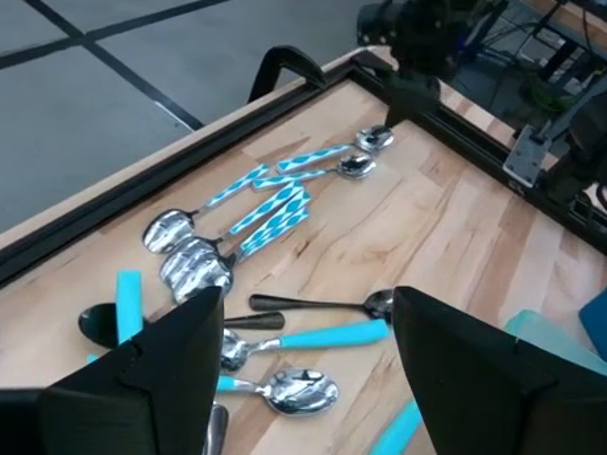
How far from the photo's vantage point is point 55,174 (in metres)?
1.377

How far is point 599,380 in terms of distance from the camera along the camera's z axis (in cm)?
6.4

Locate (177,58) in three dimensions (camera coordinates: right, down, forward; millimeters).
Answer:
(-612, -816, 2017)

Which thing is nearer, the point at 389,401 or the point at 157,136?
the point at 389,401

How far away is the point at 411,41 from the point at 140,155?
1307mm

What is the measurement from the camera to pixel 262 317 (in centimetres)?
38.0

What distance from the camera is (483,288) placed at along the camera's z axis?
0.513m

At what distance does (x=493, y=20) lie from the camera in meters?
2.528

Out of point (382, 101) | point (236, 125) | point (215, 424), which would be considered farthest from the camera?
point (382, 101)

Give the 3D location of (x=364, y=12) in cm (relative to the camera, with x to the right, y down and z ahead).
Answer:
(6.7, -24.1, 48.4)

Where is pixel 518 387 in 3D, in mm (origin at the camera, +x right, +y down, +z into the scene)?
(31, 23, 63)

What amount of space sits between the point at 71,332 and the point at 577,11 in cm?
194.6

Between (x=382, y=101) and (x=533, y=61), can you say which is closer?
(x=382, y=101)

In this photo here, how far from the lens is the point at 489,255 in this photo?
55.5 centimetres

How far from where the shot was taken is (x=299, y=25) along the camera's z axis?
2.680 metres

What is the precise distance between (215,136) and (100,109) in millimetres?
1391

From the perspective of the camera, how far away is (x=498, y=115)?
2.427 meters

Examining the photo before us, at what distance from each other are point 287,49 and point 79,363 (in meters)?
0.490

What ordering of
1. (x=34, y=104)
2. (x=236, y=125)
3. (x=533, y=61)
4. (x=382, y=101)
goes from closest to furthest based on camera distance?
(x=236, y=125)
(x=382, y=101)
(x=34, y=104)
(x=533, y=61)

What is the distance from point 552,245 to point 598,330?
0.142 m

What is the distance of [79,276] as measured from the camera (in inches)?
13.42

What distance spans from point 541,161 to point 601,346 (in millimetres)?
320

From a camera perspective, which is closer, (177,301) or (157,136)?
(177,301)
